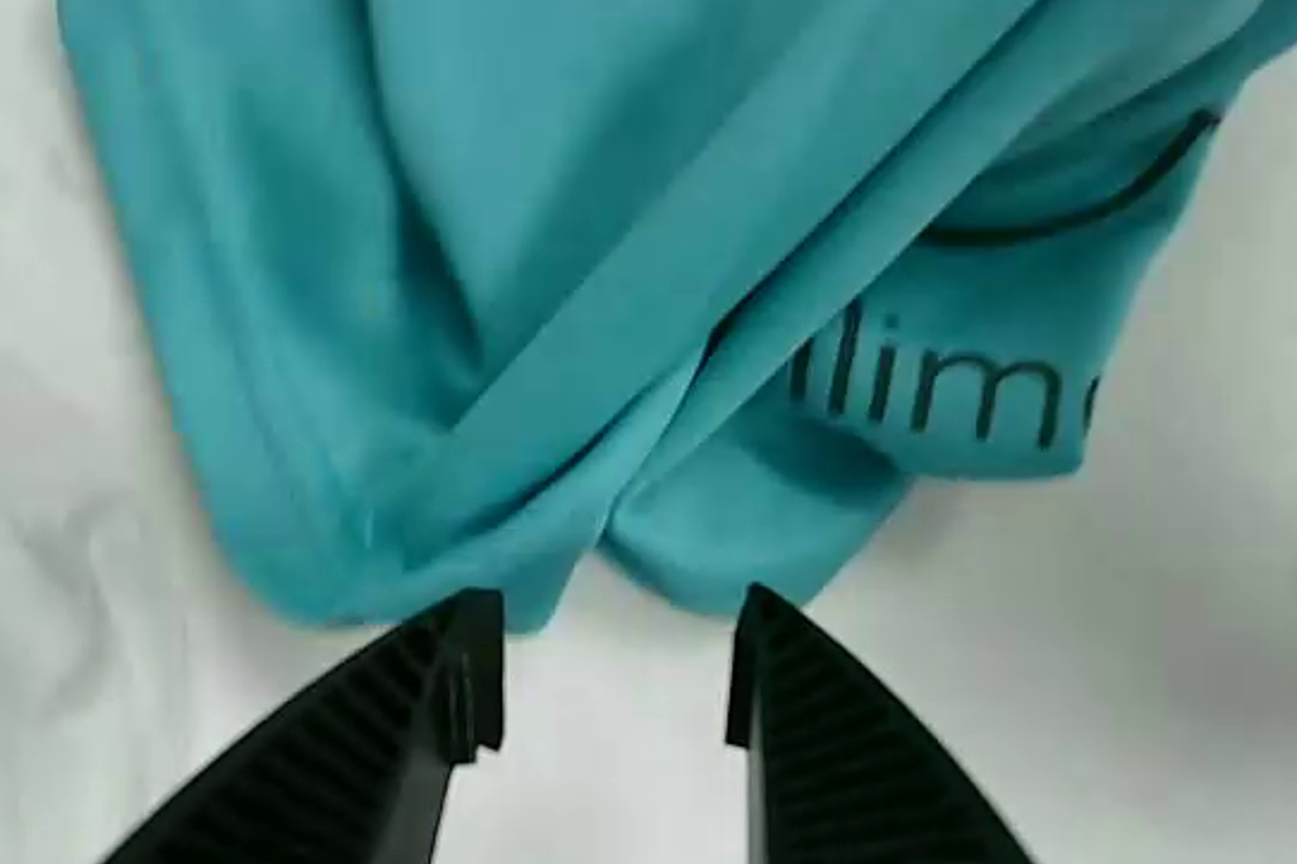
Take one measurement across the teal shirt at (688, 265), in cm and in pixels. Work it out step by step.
Real size: about 17.4 cm
Edges: (130, 265), (1149, 265)
Size in pixels = 1149 - 130 = 1019 px
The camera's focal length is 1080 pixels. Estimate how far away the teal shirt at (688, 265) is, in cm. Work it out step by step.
Depth = focal length * real size / size in pixels = 1080 * 17.4 / 1019 = 18.4 cm
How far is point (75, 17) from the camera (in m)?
0.19
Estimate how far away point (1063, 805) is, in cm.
19.9
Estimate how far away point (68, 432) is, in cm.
19.8
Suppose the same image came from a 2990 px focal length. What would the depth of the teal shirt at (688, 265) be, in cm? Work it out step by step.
Depth = focal length * real size / size in pixels = 2990 * 17.4 / 1019 = 51.1 cm
